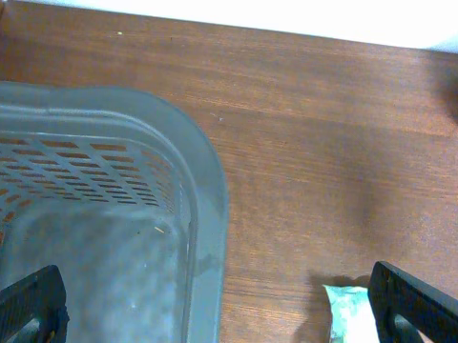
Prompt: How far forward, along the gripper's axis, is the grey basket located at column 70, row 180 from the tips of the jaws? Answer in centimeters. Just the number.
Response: 21.3

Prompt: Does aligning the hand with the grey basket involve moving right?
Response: no

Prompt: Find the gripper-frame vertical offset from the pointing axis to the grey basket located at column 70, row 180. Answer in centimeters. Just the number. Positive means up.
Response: -7.7

